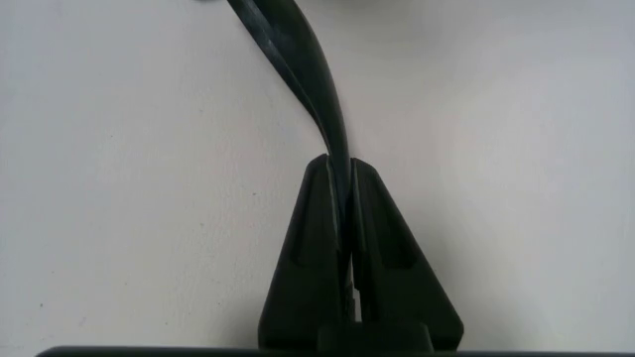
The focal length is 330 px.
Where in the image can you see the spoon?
(297, 59)

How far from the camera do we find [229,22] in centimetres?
14.8
